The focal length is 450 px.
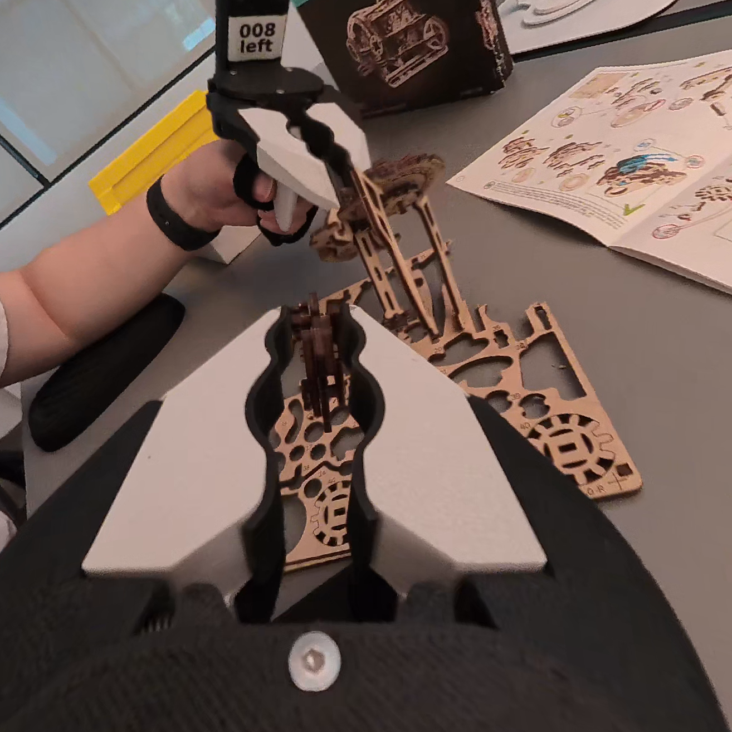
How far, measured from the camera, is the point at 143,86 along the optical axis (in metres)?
2.51

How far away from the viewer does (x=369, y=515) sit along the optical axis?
0.238ft

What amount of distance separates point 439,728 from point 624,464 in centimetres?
14.3

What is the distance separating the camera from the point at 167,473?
0.248ft

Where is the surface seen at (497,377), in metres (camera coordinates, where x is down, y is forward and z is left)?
(0.005, 0.218, -0.060)

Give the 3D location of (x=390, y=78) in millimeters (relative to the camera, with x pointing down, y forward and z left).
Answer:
(-293, 451, -23)

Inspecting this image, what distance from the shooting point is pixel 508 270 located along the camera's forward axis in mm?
258

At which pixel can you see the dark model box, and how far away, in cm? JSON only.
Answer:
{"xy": [400, 5], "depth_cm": 38.1}

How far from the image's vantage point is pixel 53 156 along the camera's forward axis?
7.643 ft

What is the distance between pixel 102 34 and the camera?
2.31 m

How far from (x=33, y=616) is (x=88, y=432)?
14.97 inches

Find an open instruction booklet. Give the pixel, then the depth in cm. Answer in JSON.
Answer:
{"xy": [713, 184], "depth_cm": 22.5}

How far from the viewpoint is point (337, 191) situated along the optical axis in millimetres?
227

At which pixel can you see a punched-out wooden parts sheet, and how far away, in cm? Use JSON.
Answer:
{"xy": [557, 439], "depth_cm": 18.1}

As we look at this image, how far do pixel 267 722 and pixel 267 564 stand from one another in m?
0.03

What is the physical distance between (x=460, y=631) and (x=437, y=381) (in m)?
0.06

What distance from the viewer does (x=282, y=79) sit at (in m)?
0.29

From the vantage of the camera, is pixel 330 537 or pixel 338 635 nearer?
pixel 338 635
